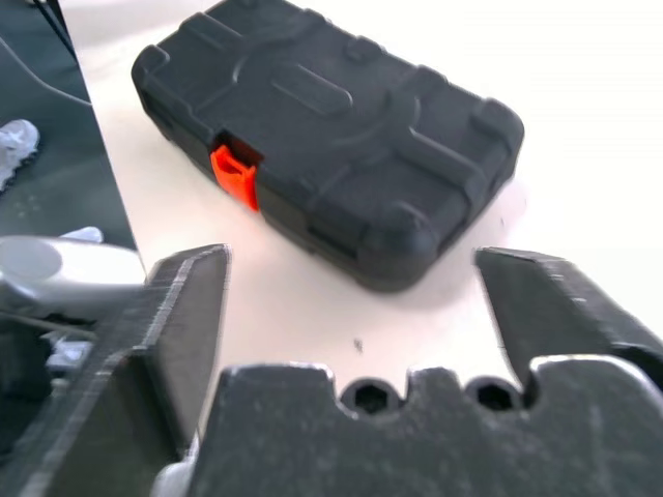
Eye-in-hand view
farther target (the point at (568, 331), the point at (284, 260)): The point at (284, 260).
the point at (320, 100) observed depth: 23.6 cm.
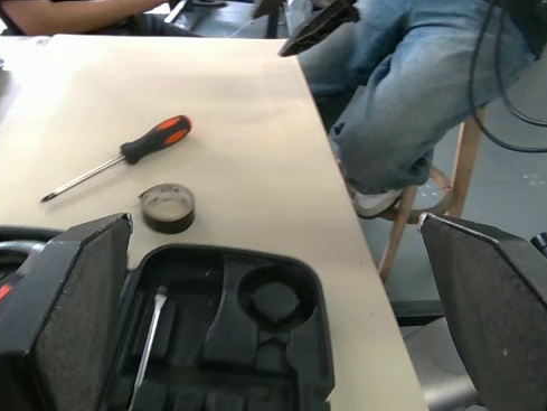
farther target (the point at (90, 354), the point at (309, 280)): The point at (309, 280).
the point at (39, 105) observed depth: 48.9 cm.
